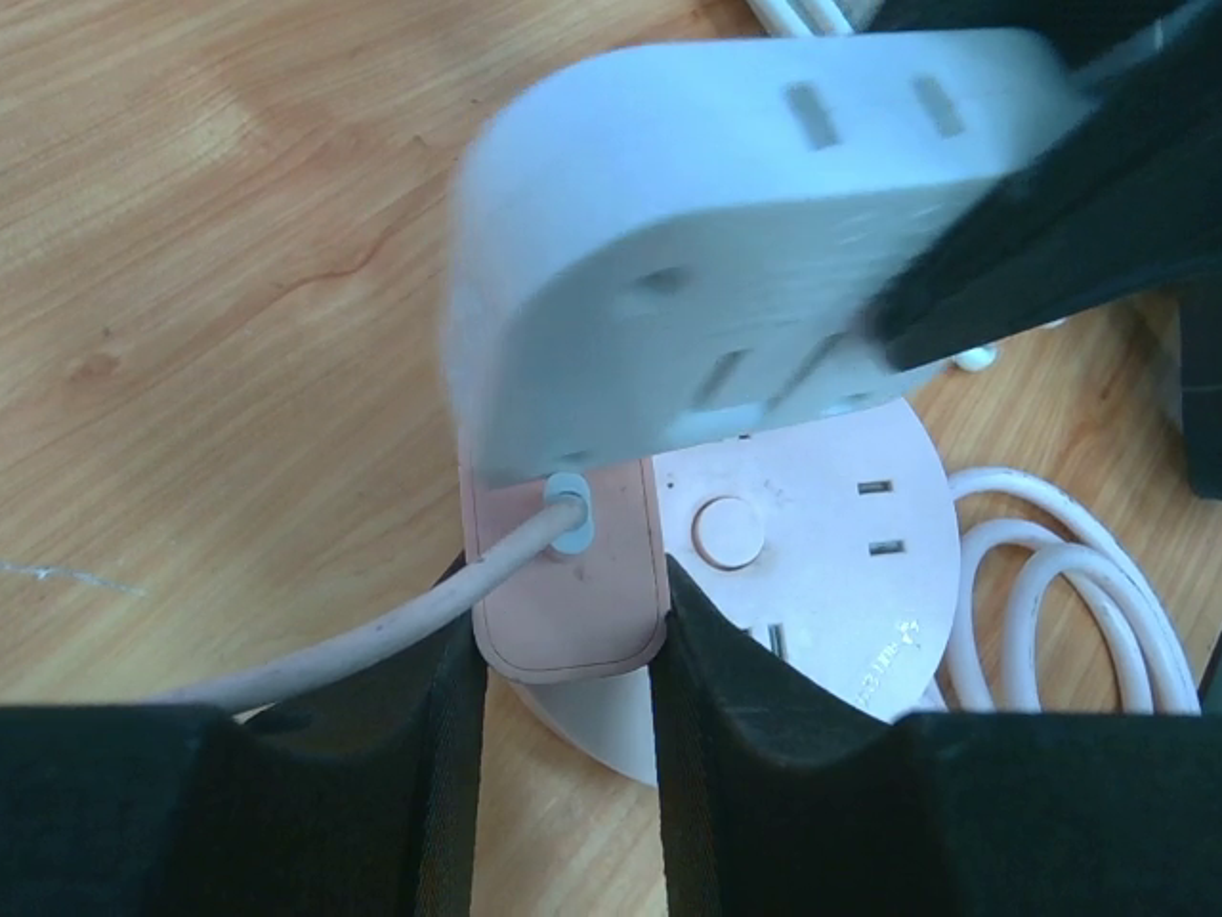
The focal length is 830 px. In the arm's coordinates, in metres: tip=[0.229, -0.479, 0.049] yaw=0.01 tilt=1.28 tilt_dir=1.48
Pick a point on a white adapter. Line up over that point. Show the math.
White adapter: pixel (709, 186)
Spot straight below the gripper: (575, 569)
Error right in the picture ≈ -0.022 m, ignoring height (the point only appears right of the landing spot because of the viewpoint)
Error up in the picture ≈ 0.002 m
Picture right, in the arm's axes = (cos(yaw), sin(yaw)) = (cos(0.01), sin(0.01)) = (1.000, 0.010)
Picture up, in the arm's axes = (-sin(yaw), cos(yaw)) = (-0.010, 1.000)
Move = error right · picture right + error up · picture up = -0.022 · (1.000, 0.010) + 0.002 · (-0.010, 1.000) = (-0.022, 0.002) m
Goal = tip + move = (0.229, -0.479) + (-0.022, 0.002) = (0.207, -0.477) m
Distance to move = √((-0.022)² + 0.002²) = 0.022 m
Lined up already (within 0.02 m)? 0.022 ≥ 0.02, so no
